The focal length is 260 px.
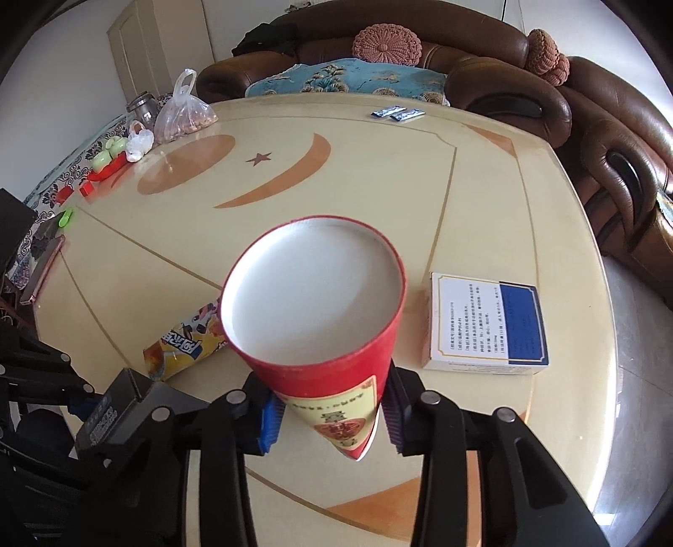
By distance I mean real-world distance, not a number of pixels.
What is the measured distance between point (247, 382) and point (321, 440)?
0.067 m

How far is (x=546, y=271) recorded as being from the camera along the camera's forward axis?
0.575ft

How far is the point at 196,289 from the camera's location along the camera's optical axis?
195 mm

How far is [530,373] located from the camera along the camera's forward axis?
127 millimetres

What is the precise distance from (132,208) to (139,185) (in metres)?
0.089

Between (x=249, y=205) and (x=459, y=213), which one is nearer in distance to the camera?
(x=459, y=213)

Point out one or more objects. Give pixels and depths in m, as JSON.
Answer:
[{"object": "upturned red paper cup", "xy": [316, 311], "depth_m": 0.068}, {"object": "cream round table", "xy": [378, 177], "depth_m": 0.262}]

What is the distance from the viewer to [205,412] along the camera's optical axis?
0.068 meters

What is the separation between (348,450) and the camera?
105mm

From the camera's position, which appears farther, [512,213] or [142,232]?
[142,232]

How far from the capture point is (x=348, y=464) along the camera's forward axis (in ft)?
0.385

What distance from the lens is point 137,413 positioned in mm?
84

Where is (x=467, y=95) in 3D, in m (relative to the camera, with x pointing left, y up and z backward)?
(-0.468, 0.656, -0.628)

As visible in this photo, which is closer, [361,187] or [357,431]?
[357,431]

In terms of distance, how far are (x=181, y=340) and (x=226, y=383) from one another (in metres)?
0.040

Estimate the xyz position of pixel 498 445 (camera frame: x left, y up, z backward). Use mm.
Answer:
(-49, -47, -53)

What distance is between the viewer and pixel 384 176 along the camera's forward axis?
0.865ft

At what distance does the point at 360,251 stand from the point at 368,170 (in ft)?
0.763
